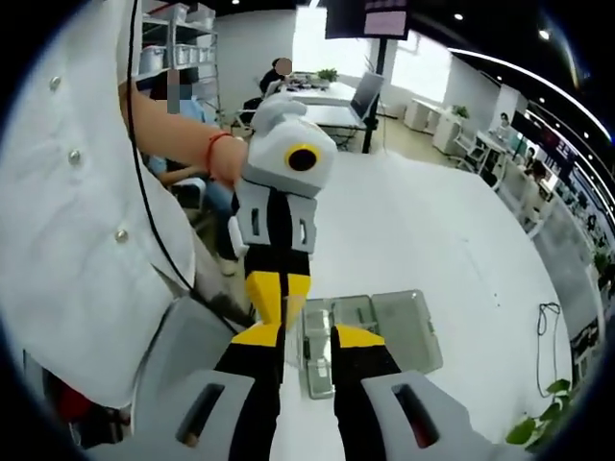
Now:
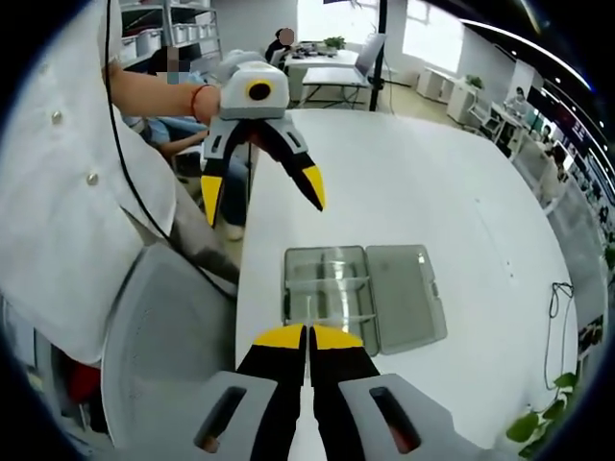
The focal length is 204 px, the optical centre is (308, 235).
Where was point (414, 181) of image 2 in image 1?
[409, 227]
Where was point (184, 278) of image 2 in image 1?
[209, 329]
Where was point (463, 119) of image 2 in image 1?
[449, 150]
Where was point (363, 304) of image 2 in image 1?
hidden
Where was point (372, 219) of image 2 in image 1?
[373, 267]
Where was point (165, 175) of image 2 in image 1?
[185, 226]
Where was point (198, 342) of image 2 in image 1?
hidden
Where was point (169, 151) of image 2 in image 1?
[166, 181]
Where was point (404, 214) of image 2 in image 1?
[401, 261]
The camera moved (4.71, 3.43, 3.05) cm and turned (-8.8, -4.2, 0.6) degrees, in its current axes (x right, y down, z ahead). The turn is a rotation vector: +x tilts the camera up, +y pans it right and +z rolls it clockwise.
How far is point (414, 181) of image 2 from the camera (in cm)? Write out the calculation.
Same point in image 1: (409, 227)
Lens distortion: too large to triangulate
Depth by eye: about 44.7 cm
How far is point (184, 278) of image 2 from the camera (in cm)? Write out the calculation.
Same point in image 1: (209, 329)
Lens distortion: too large to triangulate
Depth by eye: about 22.1 cm
